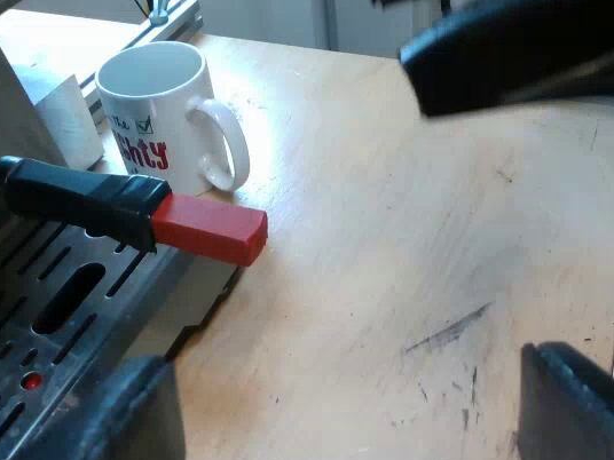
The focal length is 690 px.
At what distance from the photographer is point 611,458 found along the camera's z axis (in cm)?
8.4

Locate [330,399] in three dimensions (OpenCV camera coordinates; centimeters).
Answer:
(1.4, 9.9, 40.0)

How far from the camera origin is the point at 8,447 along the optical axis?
13.12 inches

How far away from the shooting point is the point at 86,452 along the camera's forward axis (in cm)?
8.5

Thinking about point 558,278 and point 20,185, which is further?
point 558,278

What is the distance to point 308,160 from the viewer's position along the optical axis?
0.57 meters

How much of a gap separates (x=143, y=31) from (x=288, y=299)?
1.232 ft

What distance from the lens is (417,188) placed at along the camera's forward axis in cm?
53.3

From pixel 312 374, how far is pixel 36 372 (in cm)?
15.1

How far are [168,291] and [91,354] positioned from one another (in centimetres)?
5.8

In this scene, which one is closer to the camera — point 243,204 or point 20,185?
point 20,185

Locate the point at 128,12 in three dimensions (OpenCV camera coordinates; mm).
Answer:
(-347, -426, 1390)

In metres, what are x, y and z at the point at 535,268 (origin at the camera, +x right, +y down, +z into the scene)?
(0.153, 0.026, 0.461)

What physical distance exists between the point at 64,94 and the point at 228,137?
0.15m

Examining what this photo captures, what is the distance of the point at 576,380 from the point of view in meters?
0.10

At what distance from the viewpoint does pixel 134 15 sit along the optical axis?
1.40m

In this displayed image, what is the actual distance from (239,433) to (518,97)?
26.7cm

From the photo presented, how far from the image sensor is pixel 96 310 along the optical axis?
392 mm

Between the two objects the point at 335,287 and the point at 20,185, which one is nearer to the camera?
the point at 20,185

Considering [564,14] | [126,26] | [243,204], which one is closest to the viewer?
[564,14]

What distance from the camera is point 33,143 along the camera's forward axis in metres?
0.46

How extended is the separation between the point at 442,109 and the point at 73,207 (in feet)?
0.58

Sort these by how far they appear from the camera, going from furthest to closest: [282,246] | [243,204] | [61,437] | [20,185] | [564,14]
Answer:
1. [243,204]
2. [282,246]
3. [20,185]
4. [564,14]
5. [61,437]
